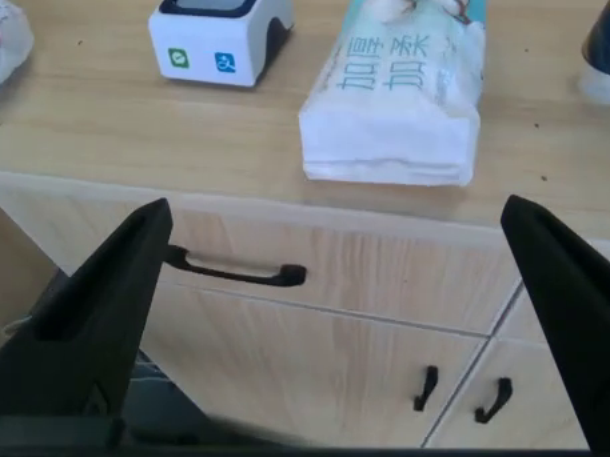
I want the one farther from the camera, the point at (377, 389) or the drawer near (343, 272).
The point at (377, 389)
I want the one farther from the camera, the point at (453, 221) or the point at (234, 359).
The point at (234, 359)
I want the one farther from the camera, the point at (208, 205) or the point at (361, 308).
The point at (361, 308)
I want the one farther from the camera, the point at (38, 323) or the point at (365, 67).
The point at (365, 67)
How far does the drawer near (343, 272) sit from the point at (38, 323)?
Approx. 28.9 centimetres
